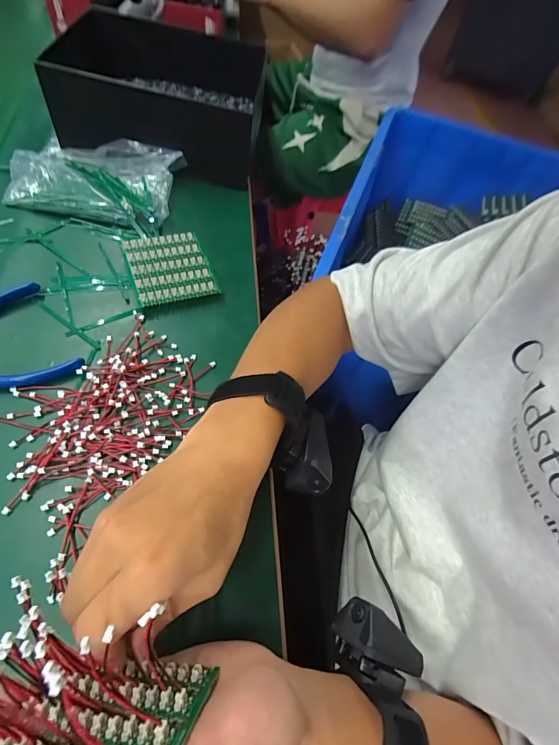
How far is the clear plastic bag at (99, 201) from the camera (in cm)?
40.9
